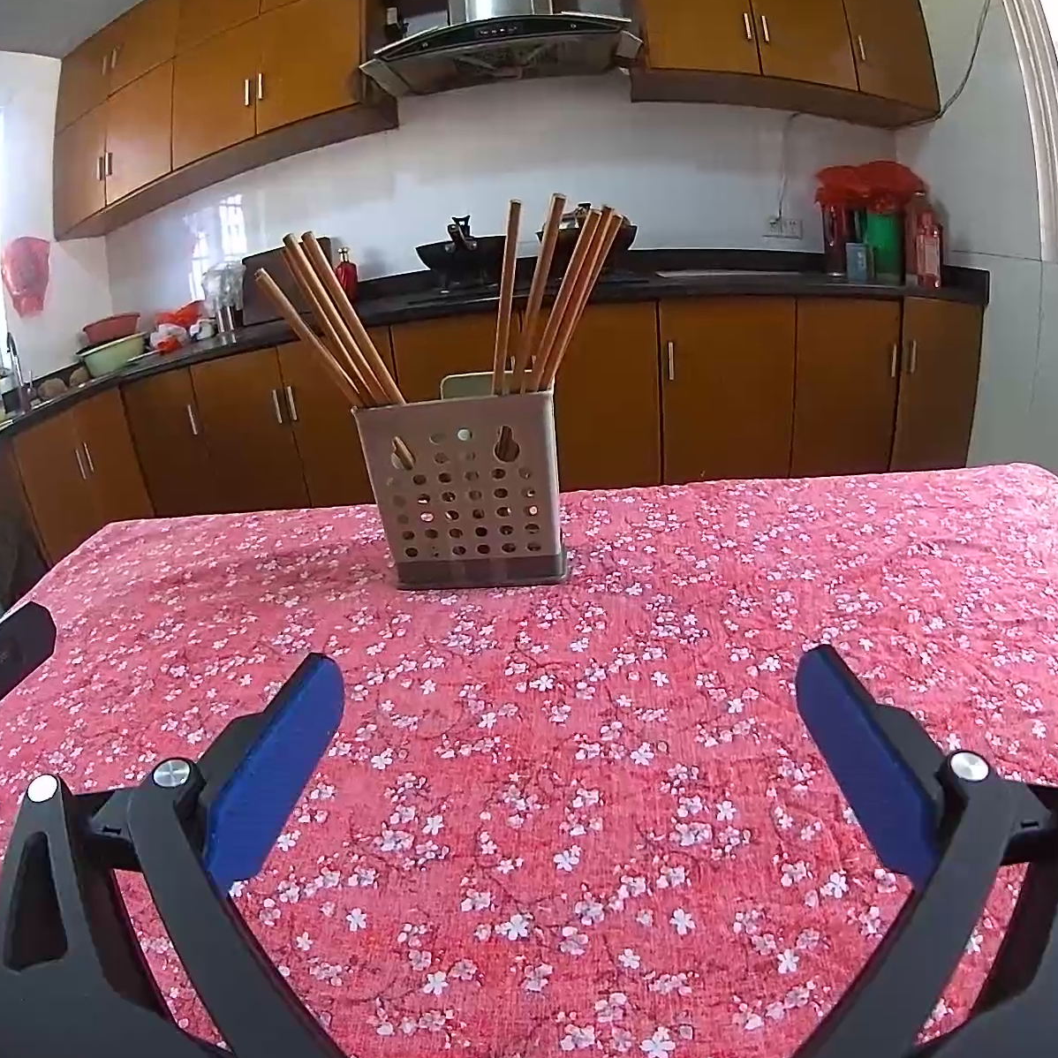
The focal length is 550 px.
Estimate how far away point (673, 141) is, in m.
1.699
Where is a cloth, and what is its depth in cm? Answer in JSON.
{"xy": [574, 835], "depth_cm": 20.6}
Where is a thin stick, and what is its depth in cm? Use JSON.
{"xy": [358, 328], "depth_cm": 30.8}
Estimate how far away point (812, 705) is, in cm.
10.1
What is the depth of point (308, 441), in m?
1.570
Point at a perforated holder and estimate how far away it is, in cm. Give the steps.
Position in the image: (462, 472)
Edges: (377, 502), (557, 485)
Size in pixels = √((557 − 377)² + (502 − 485)²) = 181 px
True size ≈ 12.7 cm
Distance = focal length × true size / size in pixels = 550 × 12.7 / 181 = 38.6 cm
